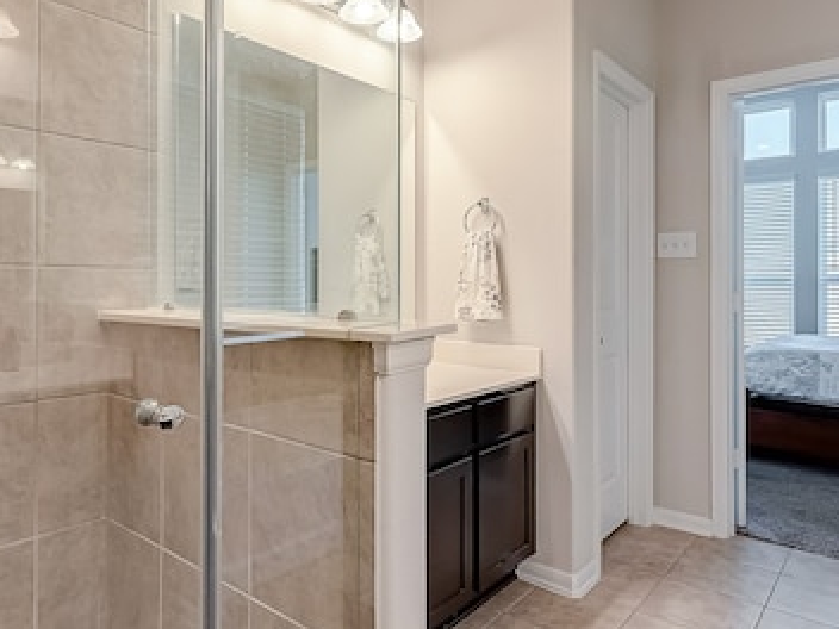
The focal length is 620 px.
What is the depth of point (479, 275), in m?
2.59
